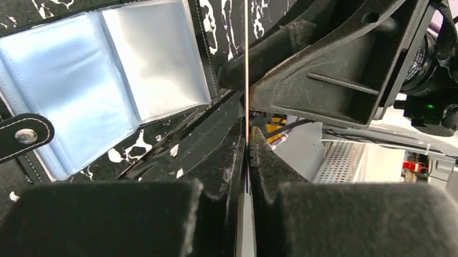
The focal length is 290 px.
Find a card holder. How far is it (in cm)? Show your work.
Location: (100, 70)
Edges: (12, 114), (200, 57)
Span in the image = √((200 − 12)² + (114 − 57)²) = 196 px
Real span ≈ 12.8 cm
Distance = focal length × real span / span in the image = 290 × 12.8 / 196 = 18.9 cm
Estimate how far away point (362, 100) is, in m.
0.18
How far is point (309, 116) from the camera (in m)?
0.17
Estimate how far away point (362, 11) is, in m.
0.16
